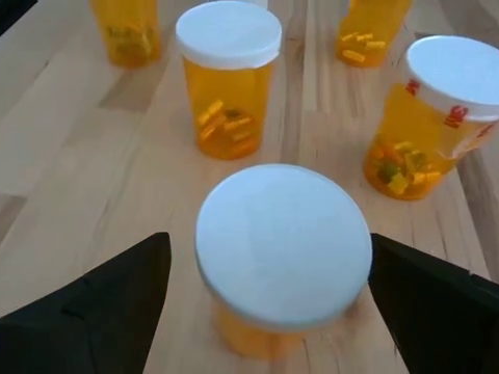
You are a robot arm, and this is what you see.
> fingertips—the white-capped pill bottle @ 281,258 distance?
1.1 in
